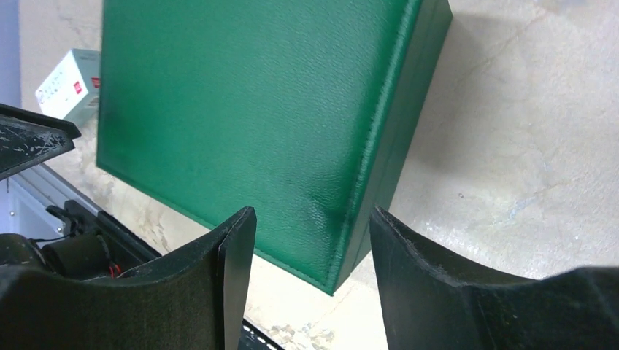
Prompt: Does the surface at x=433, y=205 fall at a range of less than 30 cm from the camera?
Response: yes

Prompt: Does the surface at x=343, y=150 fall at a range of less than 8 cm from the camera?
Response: no

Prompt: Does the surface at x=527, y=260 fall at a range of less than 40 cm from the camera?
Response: yes

